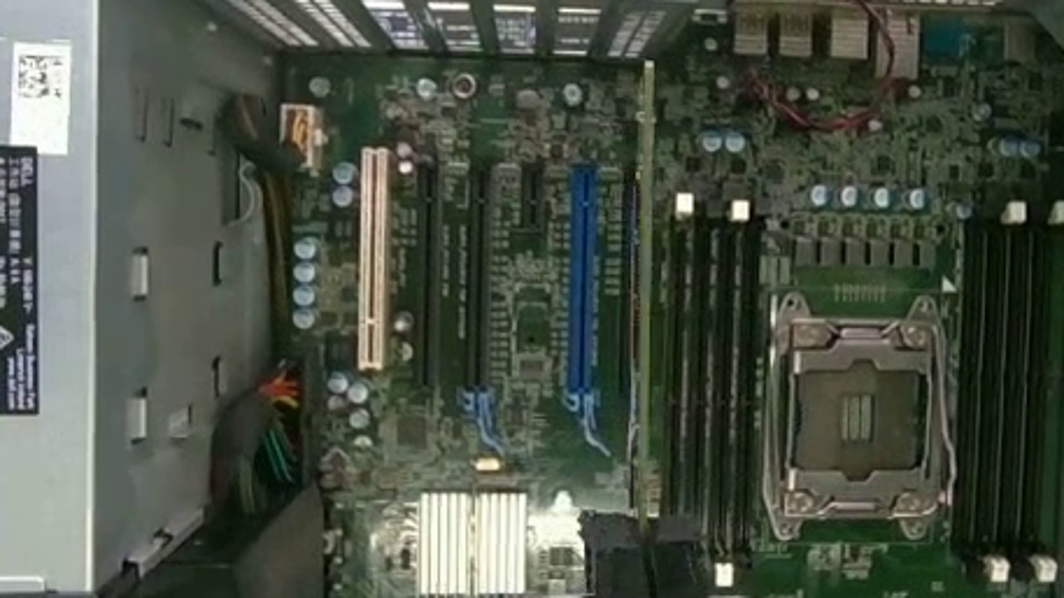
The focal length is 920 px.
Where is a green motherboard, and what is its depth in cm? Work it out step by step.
Location: (674, 282)
Opposite edges: (292, 319), (1060, 341)
Apparent size = √((1060 - 292)² + (341 - 319)²) = 768 px
Real size ≈ 31.5 cm
Distance from the camera = focal length × real size / apparent size = 920 × 31.5 / 768 = 37.7 cm
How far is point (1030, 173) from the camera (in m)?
0.383
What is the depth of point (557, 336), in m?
0.372
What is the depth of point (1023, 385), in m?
0.384
